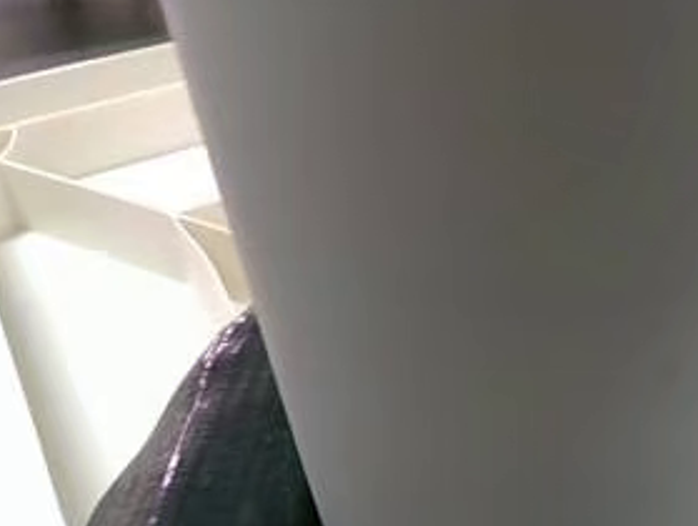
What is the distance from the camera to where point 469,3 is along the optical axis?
4.6cm

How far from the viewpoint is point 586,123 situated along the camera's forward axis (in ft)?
0.159

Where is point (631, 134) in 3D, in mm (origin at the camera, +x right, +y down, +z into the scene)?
(14, -6, 48)

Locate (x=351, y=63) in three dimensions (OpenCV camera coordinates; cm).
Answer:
(0.0, -1.0, 5.0)

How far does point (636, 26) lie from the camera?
0.045 meters

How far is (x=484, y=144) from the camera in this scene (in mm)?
50

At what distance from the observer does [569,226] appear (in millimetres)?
52

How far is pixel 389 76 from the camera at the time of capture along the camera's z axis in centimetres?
4.9

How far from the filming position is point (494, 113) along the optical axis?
0.049m

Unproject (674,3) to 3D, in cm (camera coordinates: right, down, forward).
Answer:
(1.5, -1.2, 4.4)

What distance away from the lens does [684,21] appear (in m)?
0.045

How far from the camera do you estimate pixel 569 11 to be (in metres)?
0.045

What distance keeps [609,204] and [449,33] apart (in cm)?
1.2
